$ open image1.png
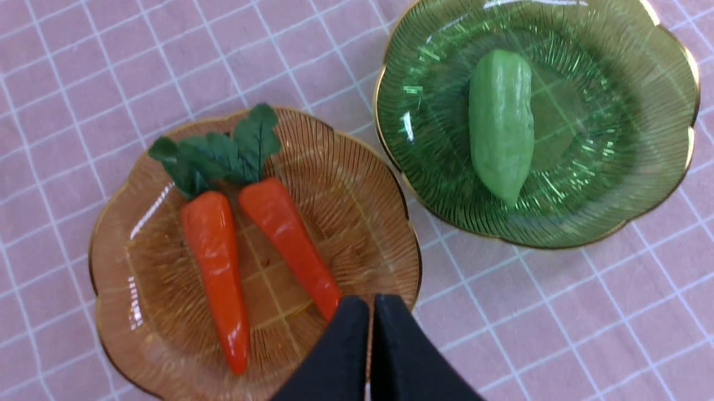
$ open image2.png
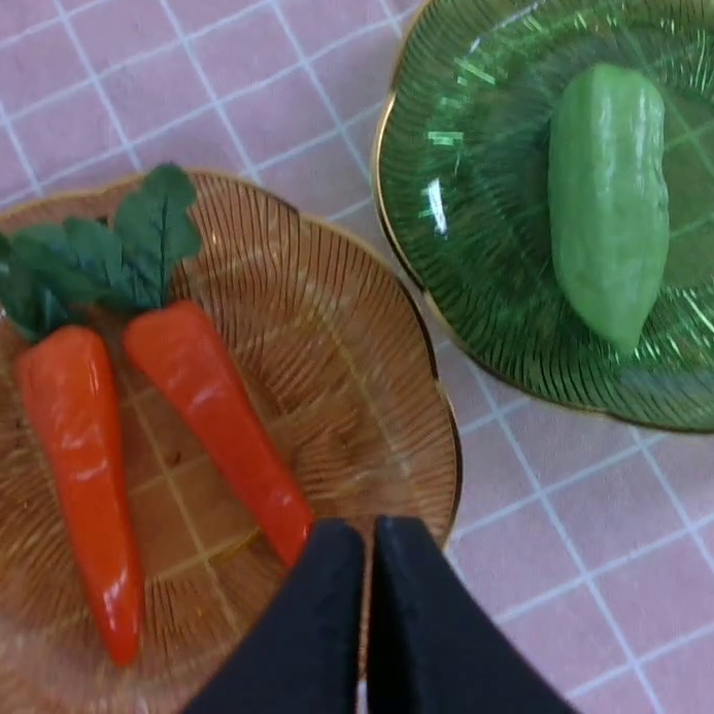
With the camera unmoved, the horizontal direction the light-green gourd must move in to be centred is left.
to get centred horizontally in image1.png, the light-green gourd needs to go left.
